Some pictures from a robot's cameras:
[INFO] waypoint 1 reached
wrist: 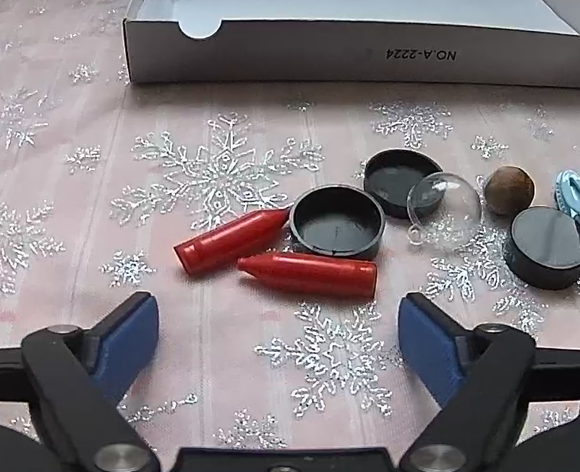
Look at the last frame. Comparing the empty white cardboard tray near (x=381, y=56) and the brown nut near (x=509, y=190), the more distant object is the empty white cardboard tray.
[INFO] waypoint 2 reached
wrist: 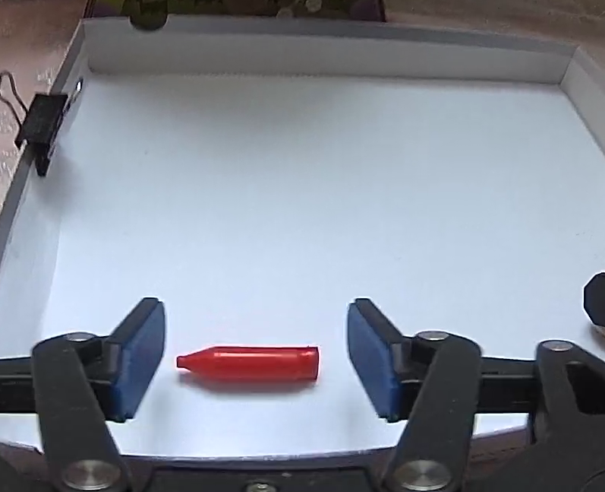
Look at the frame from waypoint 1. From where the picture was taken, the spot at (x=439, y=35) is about 24.6 cm away.
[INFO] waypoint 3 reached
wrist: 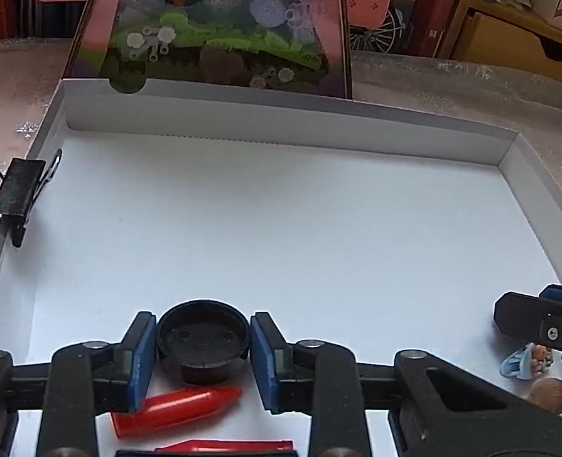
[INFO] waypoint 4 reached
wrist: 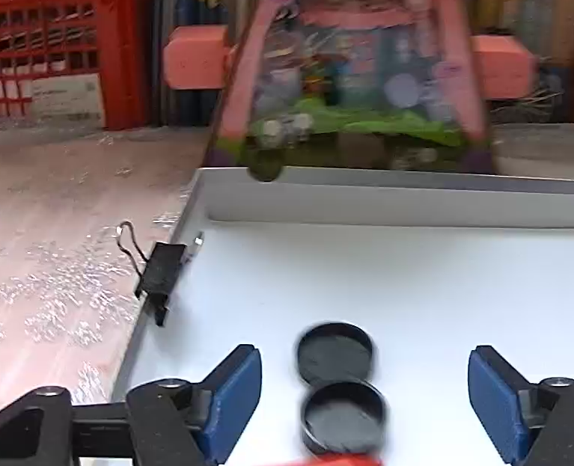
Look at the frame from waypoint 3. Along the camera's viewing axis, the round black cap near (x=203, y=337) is 16.3 cm out.
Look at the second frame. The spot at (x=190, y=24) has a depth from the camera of 28.3 cm.
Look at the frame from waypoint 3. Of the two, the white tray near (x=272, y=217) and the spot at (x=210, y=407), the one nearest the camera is the spot at (x=210, y=407).
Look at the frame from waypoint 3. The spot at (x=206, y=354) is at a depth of 15.8 cm.
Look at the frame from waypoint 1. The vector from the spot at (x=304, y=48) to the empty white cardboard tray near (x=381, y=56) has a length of 3.9 cm.
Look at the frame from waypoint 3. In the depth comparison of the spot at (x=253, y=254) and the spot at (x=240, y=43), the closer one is the spot at (x=253, y=254).
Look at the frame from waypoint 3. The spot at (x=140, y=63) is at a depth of 25.0 cm.
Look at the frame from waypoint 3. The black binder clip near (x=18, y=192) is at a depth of 16.2 cm.
